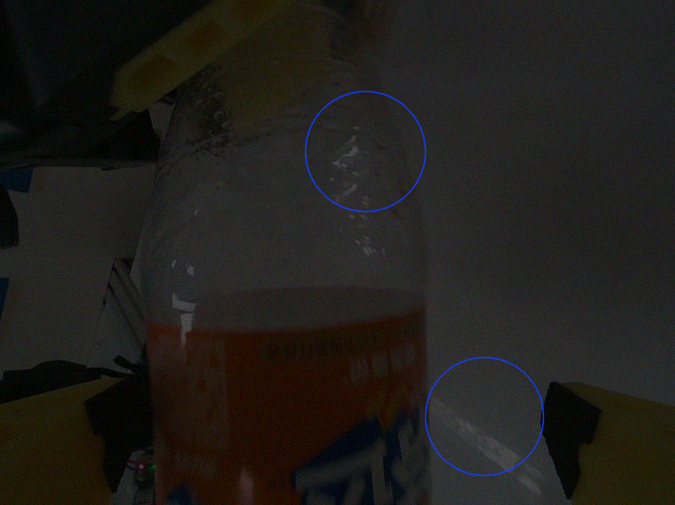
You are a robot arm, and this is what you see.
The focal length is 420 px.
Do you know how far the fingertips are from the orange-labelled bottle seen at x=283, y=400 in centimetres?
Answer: Roughly 2.4 cm.
